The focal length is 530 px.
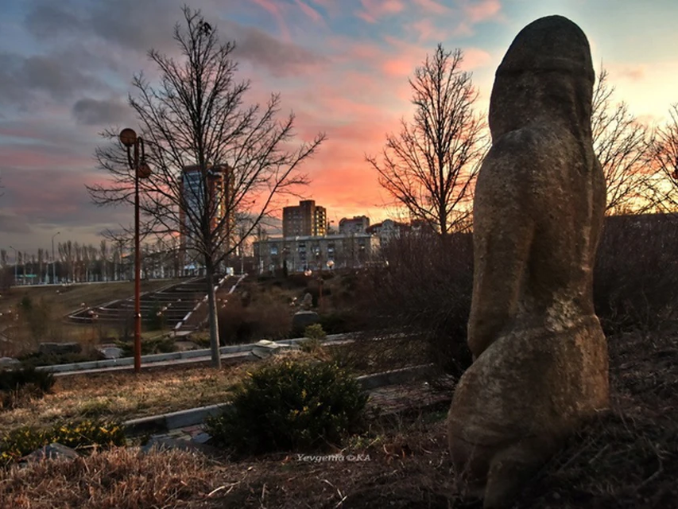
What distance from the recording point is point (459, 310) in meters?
7.89

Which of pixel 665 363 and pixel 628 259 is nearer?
pixel 665 363

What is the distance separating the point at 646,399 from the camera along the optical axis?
335 centimetres

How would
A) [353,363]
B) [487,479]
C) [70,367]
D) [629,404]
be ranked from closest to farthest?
1. [487,479]
2. [629,404]
3. [353,363]
4. [70,367]

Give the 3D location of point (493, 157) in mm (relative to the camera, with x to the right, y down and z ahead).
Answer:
(818, -515, 2851)

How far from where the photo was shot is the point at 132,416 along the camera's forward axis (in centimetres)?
815

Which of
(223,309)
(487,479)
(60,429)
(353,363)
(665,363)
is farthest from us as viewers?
(223,309)

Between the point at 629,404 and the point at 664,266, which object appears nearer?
the point at 629,404

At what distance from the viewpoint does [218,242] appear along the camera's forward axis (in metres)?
13.5

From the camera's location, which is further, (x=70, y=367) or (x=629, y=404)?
(x=70, y=367)

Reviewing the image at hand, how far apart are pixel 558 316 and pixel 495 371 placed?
44 cm

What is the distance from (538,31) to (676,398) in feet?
7.69

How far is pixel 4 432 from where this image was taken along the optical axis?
732 cm

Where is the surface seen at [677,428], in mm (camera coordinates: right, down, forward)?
(1548, 795, 2492)

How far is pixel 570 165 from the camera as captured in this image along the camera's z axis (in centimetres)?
286

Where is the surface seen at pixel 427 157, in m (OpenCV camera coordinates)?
(2.50, -2.76, 15.27)

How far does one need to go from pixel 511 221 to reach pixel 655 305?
7.66 m

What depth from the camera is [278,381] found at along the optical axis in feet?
20.4

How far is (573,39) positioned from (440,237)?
8182 mm

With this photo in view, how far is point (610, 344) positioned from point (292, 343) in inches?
406

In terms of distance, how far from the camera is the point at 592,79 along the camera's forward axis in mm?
3168

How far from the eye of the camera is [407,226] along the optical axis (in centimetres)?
1382

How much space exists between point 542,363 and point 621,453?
502 mm
